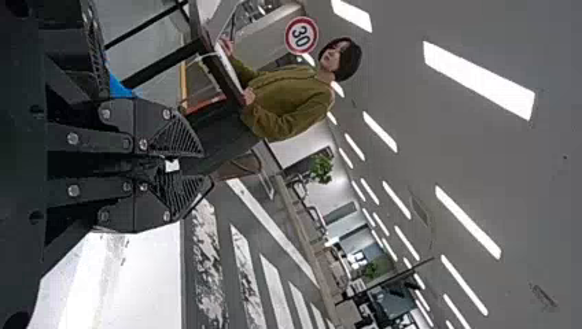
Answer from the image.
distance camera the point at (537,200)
approx. 2.79 meters
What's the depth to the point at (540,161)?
approx. 2.54 meters
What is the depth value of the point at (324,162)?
approx. 7.99 meters
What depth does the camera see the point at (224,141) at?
approx. 1.65 meters
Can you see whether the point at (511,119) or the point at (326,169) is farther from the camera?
the point at (326,169)
